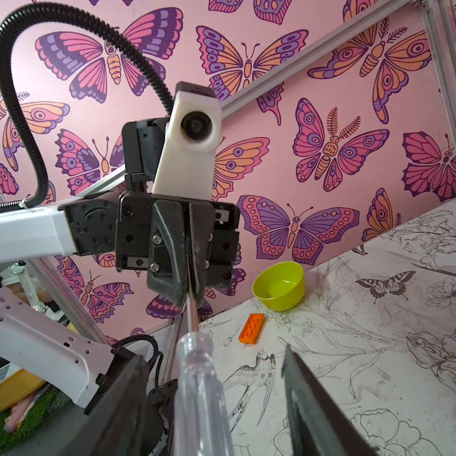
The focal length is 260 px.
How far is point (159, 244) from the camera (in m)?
0.19
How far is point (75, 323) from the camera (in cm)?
70.9
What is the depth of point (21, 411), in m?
0.63
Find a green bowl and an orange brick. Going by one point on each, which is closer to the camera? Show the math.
Green bowl: pixel (280, 281), depth ≈ 57.2 cm
Orange brick: pixel (252, 328), depth ≈ 50.7 cm
Depths: 50.7 < 57.2
Closer to the camera: orange brick
